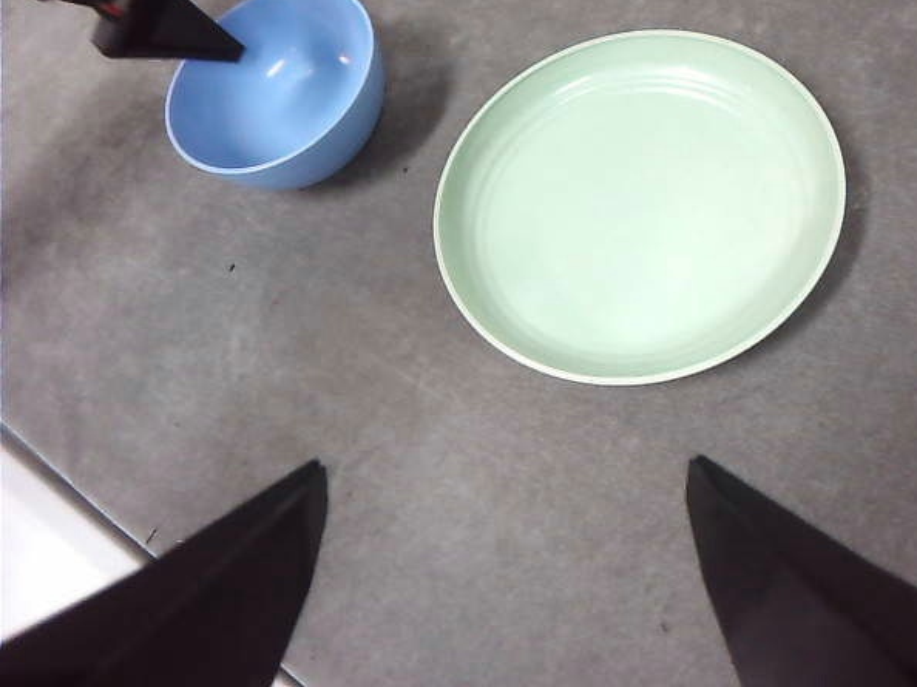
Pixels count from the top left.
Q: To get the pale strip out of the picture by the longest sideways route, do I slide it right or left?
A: right
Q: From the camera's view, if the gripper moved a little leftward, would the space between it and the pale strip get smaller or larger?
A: smaller
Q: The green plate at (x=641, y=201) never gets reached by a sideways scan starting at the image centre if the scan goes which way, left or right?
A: left
